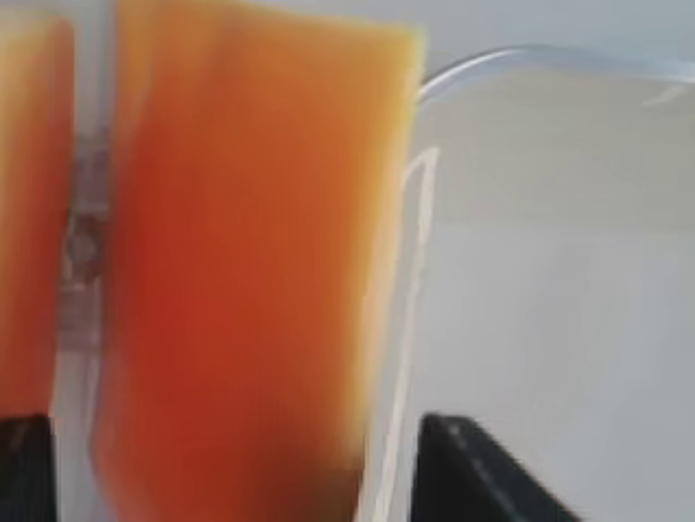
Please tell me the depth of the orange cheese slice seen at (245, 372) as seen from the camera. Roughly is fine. 5 in or so.
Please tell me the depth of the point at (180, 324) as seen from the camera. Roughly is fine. 5 in or so.
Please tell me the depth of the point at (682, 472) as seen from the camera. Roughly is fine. 9 in or so.
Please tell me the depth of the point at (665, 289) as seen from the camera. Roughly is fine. 8 in or so.
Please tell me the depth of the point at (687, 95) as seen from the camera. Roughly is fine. 8 in or so.
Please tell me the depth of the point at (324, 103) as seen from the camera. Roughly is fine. 4 in or so.
